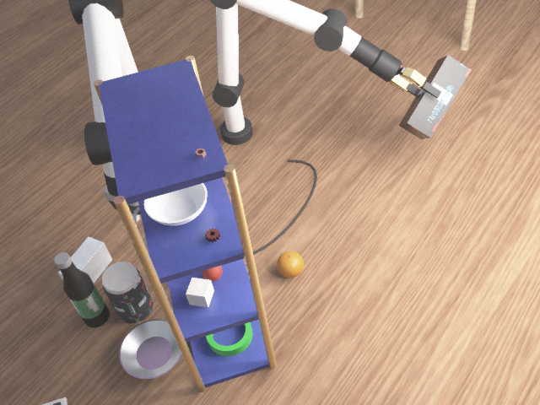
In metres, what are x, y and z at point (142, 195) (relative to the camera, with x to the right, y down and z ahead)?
(-0.175, -0.010, 0.862)

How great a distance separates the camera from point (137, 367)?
1350 millimetres

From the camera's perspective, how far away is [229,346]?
52.22 inches

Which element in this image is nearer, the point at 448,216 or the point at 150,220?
the point at 150,220

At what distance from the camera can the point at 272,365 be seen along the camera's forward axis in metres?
1.312

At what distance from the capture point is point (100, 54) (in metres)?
1.327

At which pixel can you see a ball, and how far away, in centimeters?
[213, 273], 120.1 centimeters

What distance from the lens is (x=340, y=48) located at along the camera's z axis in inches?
59.14

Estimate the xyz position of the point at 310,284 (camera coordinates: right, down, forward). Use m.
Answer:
(0.095, 0.190, 1.450)

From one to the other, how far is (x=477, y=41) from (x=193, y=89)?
1289 millimetres

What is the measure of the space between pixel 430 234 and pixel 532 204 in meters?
0.267

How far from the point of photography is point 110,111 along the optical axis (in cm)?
98.0

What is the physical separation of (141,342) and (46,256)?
38.2 cm

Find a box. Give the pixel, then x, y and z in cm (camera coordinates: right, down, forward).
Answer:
[432, 106], at (39.1, -23.0, 151.0)

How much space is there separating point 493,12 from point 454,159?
702mm

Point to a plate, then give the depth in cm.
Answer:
(149, 349), 137.9 cm

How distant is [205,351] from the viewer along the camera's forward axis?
135.1 cm

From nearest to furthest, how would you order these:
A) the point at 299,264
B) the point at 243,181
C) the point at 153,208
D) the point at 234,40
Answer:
the point at 153,208, the point at 299,264, the point at 234,40, the point at 243,181

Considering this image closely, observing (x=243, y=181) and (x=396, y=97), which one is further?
(x=396, y=97)

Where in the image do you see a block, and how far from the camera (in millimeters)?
(200,292), 1170 millimeters

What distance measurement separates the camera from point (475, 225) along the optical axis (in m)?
1.511
